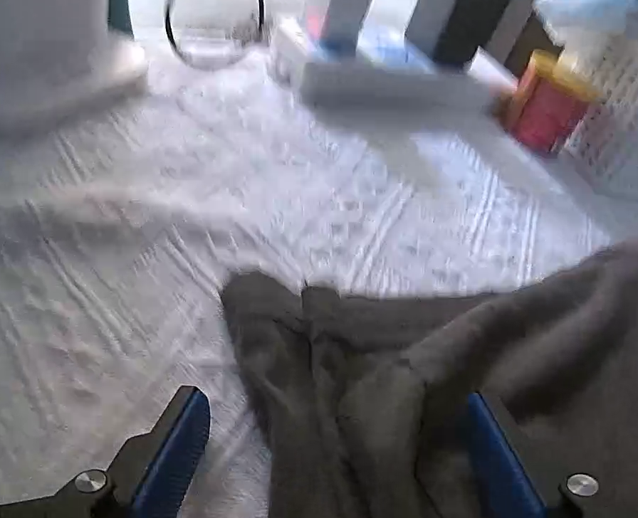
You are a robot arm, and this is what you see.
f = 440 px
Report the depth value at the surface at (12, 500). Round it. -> It's roughly 0.09 m from the lens.
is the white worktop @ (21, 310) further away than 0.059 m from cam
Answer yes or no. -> Yes.
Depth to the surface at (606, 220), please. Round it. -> Maybe 0.26 m.
